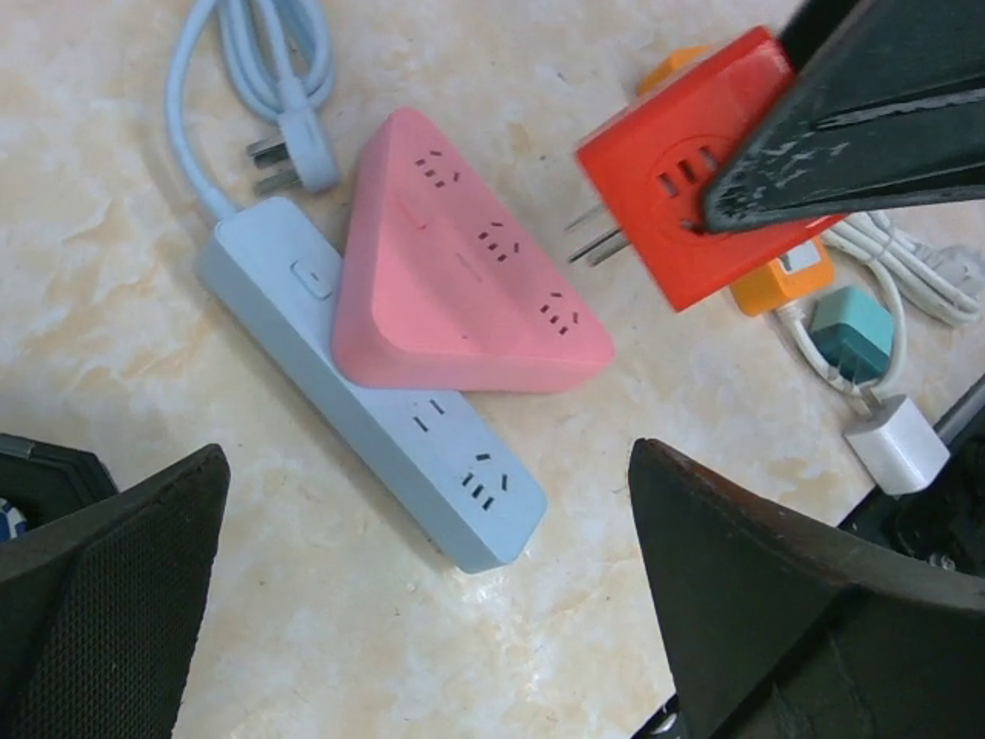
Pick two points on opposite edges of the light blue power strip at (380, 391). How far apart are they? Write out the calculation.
Physical size ≈ 17.2 cm
Endpoints: (226, 218), (520, 548)
Apparent size = √((520 − 226)² + (548 − 218)²) = 442 px
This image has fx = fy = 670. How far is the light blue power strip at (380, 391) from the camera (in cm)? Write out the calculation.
Depth = focal length × physical size / apparent size = 670 × 17.2 / 442 = 26.1 cm
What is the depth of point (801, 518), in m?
0.101
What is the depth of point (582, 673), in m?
0.297
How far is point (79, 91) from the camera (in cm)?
28.1
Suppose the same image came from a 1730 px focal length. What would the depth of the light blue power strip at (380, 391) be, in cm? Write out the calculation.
Depth = focal length × physical size / apparent size = 1730 × 17.2 / 442 = 67.3 cm
